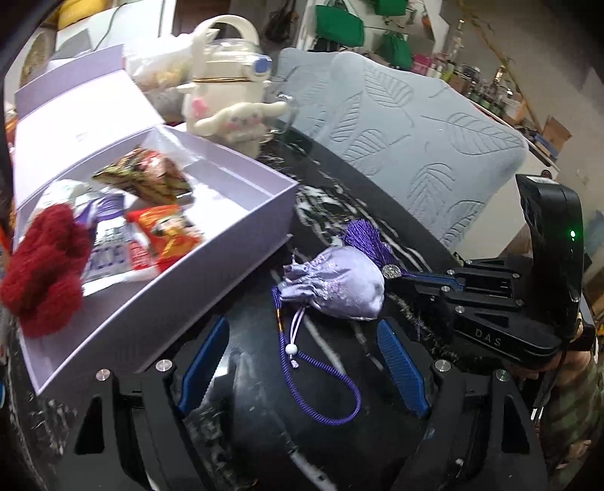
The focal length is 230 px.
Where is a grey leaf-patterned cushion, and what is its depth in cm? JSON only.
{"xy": [416, 137], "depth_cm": 35.3}
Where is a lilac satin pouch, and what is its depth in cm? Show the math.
Position in the image: (340, 282)
Endpoints: (287, 265), (383, 294)
Apparent span = √((383 − 287)² + (294 − 265)²) = 100 px
Real span ≈ 6.9 cm
Depth = focal length × real span ÷ apparent span = 230 × 6.9 ÷ 100 = 15.9 cm
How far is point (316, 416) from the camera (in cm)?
11.8
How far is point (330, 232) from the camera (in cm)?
22.7
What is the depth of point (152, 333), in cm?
10.7
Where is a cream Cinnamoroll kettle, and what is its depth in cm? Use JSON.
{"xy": [225, 110], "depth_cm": 18.2}
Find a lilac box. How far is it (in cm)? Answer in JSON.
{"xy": [124, 324], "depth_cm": 8.5}
